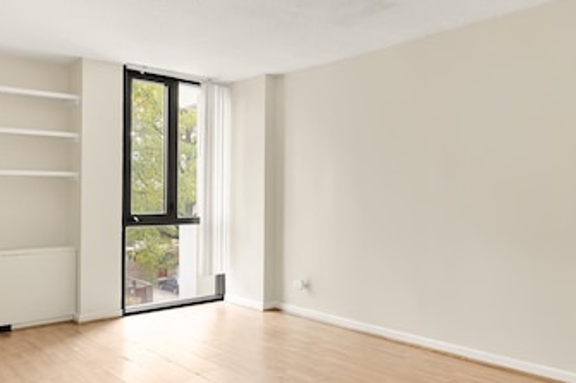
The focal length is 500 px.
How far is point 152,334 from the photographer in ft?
16.2

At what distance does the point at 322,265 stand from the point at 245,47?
237 centimetres

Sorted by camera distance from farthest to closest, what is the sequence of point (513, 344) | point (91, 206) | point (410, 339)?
1. point (91, 206)
2. point (410, 339)
3. point (513, 344)

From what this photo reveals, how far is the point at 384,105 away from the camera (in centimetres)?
469

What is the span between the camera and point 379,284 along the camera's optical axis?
15.5 feet

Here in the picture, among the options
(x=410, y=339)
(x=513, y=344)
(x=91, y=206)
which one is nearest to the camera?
(x=513, y=344)

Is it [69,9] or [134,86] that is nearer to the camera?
[69,9]

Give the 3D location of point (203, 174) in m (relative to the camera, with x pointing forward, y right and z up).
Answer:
(6.34, -1.01, 0.21)

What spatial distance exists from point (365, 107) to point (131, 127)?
109 inches

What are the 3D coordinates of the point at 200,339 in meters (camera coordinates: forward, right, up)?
(4.71, -0.78, -1.37)

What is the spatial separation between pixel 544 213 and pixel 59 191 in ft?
16.1

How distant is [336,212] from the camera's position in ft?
17.0

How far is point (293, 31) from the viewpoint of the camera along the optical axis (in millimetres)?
4307

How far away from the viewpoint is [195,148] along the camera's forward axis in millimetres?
6390

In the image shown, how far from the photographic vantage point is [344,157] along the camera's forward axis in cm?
509

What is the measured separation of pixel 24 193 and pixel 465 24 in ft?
15.3

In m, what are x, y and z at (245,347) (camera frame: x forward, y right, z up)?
(4.41, -0.35, -1.37)

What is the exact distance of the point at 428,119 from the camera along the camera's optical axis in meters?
4.29

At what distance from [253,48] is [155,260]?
114 inches

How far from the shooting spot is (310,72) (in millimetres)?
5517

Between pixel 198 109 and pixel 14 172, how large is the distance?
7.03ft

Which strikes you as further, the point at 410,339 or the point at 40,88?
the point at 40,88

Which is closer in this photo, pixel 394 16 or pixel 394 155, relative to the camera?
pixel 394 16
